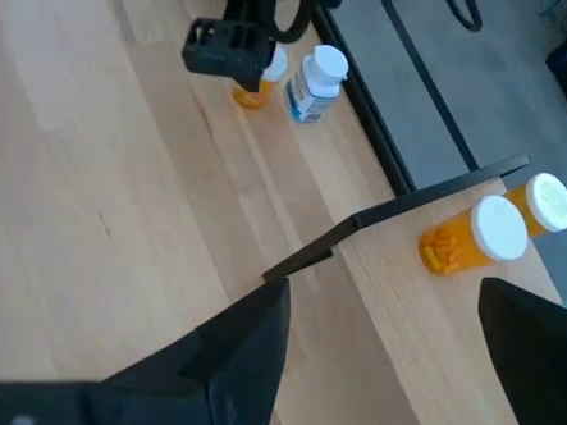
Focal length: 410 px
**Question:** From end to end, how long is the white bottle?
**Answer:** About 0.090 m.

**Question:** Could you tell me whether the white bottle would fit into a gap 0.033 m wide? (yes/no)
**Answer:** No.

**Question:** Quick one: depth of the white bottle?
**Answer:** About 0.441 m.

